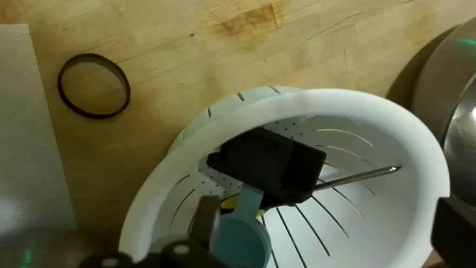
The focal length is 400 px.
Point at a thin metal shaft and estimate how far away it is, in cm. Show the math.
Location: (380, 172)
Edges: (314, 187), (400, 167)
Size in pixels = √((400 − 314)² + (187 − 167)²) = 88 px
True size ≈ 8.1 cm
Distance = focal length × true size ÷ size in pixels = 400 × 8.1 ÷ 88 = 36.8 cm
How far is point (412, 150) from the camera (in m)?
0.306
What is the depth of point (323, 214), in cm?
44.8
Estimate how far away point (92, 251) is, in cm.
38.7
